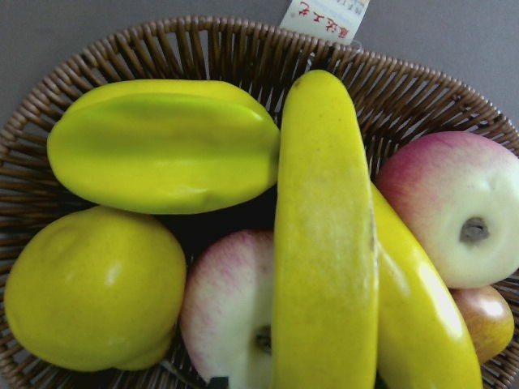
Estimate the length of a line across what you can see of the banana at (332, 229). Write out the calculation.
Physical span: about 3.6 cm
Endpoints: (274, 229), (374, 230)
Span in the image = sqrt((374 - 274)^2 + (230 - 229)^2) = 100 px
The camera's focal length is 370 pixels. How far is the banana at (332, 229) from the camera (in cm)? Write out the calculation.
Depth = focal length * physical span / span in the image = 370 * 3.6 / 100 = 13.3 cm
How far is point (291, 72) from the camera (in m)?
0.198
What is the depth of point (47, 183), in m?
0.185
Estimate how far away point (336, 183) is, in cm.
14.2
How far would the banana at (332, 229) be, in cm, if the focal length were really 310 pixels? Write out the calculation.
Depth = focal length * physical span / span in the image = 310 * 3.6 / 100 = 11.2 cm
